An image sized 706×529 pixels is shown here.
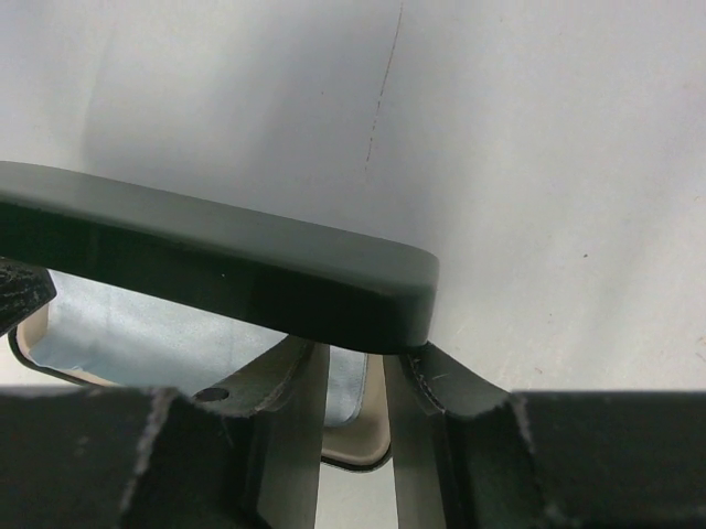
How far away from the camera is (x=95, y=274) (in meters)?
0.093

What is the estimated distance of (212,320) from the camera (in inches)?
6.89

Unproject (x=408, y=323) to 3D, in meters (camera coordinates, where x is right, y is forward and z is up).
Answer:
(0.011, 0.090, -0.012)

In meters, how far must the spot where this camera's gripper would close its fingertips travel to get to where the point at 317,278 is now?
0.064

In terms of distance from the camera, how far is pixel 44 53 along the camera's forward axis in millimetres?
189

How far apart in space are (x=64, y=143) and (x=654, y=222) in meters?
0.239

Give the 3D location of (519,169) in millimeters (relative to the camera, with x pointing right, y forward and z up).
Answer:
(58, 154, 35)

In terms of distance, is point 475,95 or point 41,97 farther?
point 41,97

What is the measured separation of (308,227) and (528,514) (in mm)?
129

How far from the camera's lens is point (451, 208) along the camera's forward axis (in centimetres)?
15.9

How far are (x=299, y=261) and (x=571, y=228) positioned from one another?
0.108 m

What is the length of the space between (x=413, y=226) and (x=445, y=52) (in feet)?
0.214

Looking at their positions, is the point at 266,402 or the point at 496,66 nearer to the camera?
the point at 266,402

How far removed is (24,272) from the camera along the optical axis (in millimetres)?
135

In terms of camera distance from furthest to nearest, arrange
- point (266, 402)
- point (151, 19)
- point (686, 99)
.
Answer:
1. point (151, 19)
2. point (686, 99)
3. point (266, 402)

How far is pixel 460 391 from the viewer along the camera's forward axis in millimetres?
78

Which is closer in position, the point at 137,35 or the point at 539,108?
the point at 539,108

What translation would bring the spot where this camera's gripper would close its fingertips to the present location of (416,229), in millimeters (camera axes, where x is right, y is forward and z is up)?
(23, 12, 31)

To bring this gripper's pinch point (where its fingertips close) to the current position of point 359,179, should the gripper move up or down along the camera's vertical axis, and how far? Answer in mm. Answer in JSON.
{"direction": "up", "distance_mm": 51}

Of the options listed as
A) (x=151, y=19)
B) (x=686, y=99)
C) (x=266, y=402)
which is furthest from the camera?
(x=151, y=19)

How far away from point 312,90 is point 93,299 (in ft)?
0.426

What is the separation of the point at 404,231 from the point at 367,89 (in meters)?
0.056

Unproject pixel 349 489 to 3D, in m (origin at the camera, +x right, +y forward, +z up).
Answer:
(-0.003, 0.168, -0.087)

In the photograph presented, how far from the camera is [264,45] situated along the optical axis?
171 millimetres

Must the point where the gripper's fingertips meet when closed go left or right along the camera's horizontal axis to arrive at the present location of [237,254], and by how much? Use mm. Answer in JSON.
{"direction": "left", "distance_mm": 23}

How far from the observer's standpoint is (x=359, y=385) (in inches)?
6.36

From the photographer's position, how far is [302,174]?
0.555 feet
